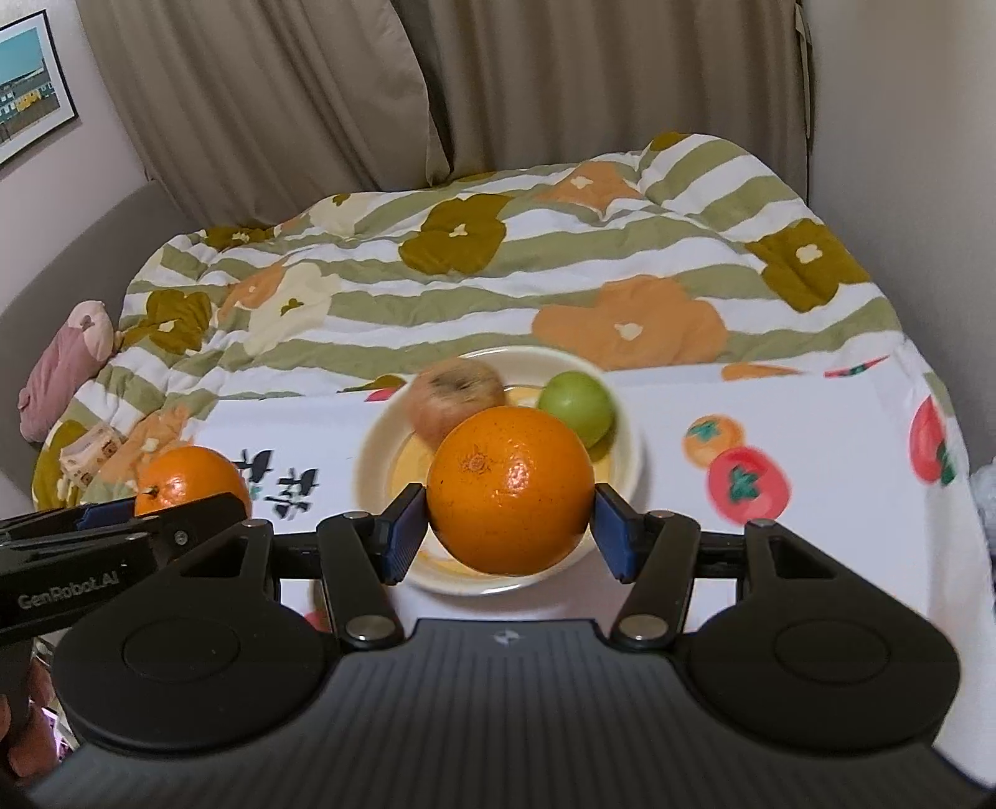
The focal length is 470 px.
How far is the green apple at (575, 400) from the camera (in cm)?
31.1
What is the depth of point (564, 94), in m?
1.08
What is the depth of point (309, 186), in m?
1.31
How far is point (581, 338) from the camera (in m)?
0.67
